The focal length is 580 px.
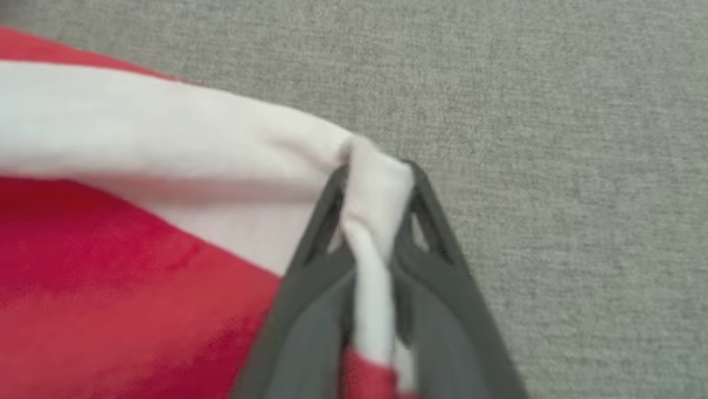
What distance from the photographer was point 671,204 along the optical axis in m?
0.145

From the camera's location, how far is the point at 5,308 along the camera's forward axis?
103 mm

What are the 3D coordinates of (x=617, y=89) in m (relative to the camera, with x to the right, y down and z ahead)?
(0.076, -0.032, 0.163)

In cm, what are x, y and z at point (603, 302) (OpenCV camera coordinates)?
(5.5, 2.3, 13.0)

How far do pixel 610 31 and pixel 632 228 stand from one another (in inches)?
2.79

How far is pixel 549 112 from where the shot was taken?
155 mm

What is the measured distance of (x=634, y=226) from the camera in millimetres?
141

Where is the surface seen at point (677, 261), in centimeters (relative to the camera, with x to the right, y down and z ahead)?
(7.6, 1.5, 13.7)

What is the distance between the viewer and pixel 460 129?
149mm

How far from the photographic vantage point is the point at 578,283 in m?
0.132

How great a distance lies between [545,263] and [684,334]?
3.3cm

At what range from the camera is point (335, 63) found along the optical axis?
15.6 cm

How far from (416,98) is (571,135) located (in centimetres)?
4.2

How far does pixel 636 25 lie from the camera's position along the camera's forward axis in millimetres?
178

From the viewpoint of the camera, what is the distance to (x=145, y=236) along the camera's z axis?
0.358 ft

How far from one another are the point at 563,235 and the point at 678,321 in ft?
0.098
